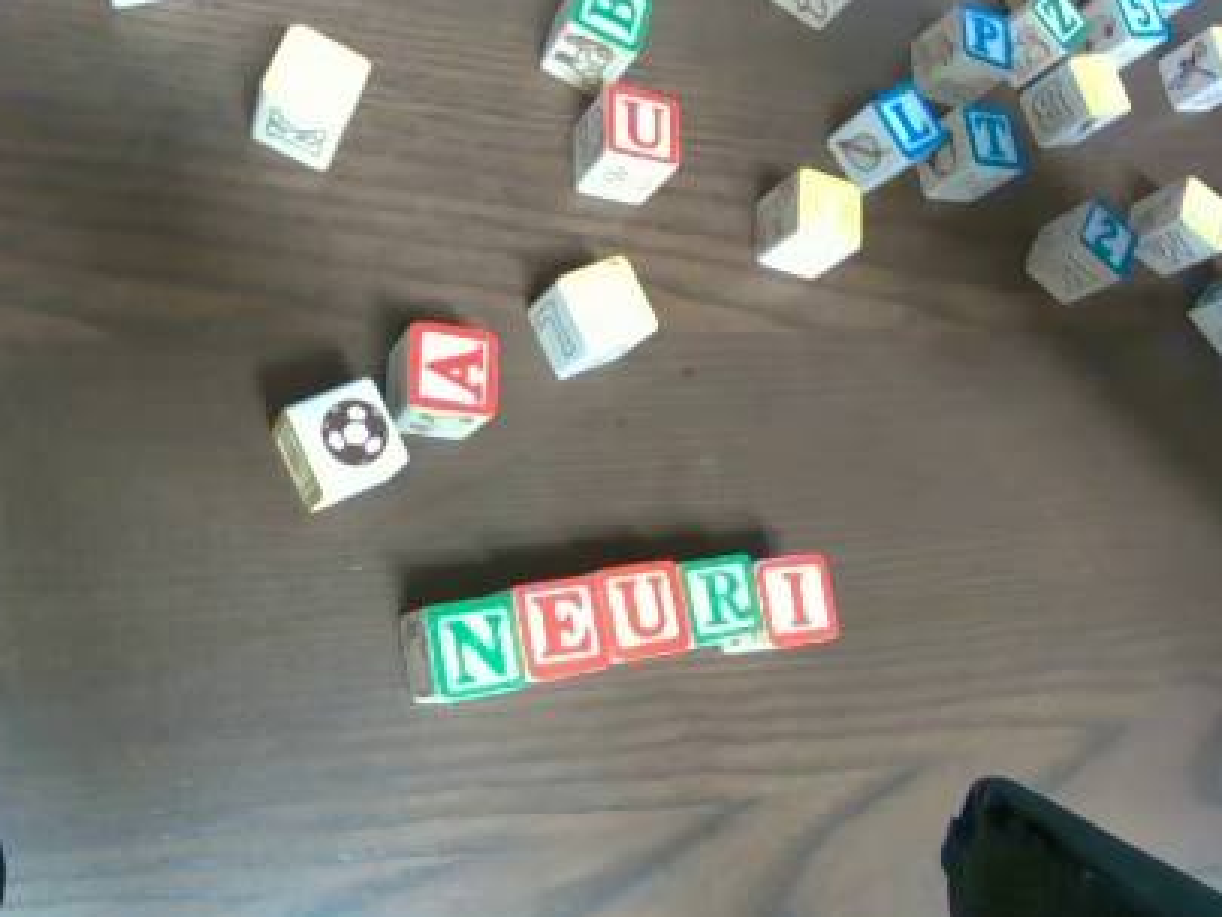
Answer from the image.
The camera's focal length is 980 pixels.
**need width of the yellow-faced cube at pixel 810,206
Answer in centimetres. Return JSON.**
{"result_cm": 4.1}

